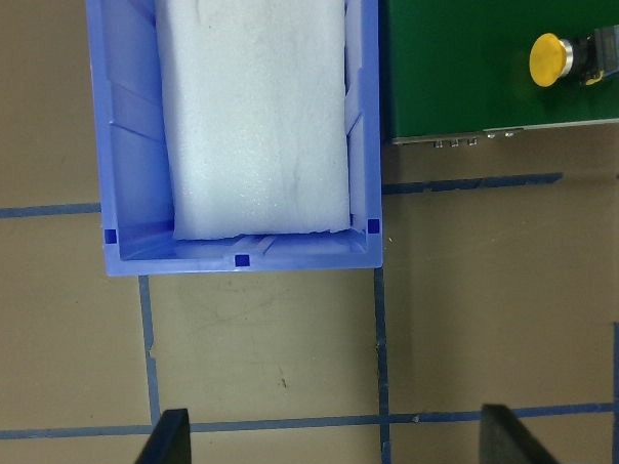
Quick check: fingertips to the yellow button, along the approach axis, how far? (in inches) about 9.0 inches
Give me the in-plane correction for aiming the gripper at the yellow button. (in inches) right: 7.3 inches; up: 7.3 inches
